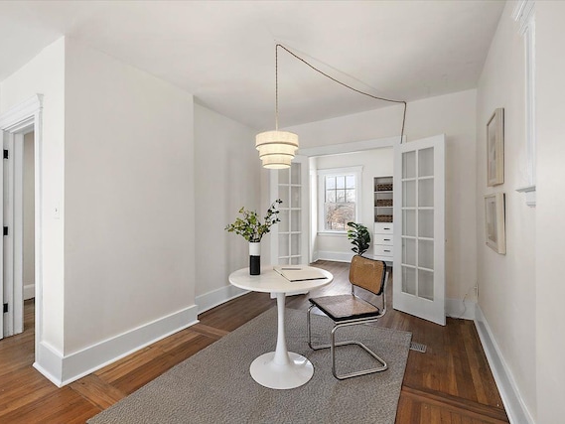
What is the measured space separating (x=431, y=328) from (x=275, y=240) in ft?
7.03

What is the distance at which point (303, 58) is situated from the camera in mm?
2489

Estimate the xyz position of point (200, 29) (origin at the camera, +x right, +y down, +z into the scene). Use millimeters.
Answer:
(-607, -1339, 2050)

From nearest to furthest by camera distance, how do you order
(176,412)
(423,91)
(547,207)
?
(547,207) → (176,412) → (423,91)

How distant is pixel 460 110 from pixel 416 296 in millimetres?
2176

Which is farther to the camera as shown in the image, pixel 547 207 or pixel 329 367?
pixel 329 367

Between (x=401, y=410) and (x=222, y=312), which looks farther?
(x=222, y=312)

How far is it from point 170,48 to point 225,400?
2.65 m

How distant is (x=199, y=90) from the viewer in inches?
122

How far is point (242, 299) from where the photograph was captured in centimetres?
395

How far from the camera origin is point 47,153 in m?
2.16

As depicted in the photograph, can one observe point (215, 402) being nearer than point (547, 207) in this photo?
No

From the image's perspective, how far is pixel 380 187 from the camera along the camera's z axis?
6.31 metres

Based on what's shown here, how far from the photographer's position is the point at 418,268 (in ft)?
10.9

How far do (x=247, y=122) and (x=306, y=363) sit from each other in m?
3.34

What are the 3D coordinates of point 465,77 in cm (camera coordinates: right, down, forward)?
(185, -136, 292)

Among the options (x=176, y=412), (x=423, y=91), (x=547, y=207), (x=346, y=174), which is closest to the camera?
(x=547, y=207)

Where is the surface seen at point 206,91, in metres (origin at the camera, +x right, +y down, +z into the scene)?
(-0.86, -1.34, 3.13)

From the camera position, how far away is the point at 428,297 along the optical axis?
3.23 m

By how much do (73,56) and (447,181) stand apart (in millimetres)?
3824

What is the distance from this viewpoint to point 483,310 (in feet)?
9.26

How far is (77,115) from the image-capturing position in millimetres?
2116

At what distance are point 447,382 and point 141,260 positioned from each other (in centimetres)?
266
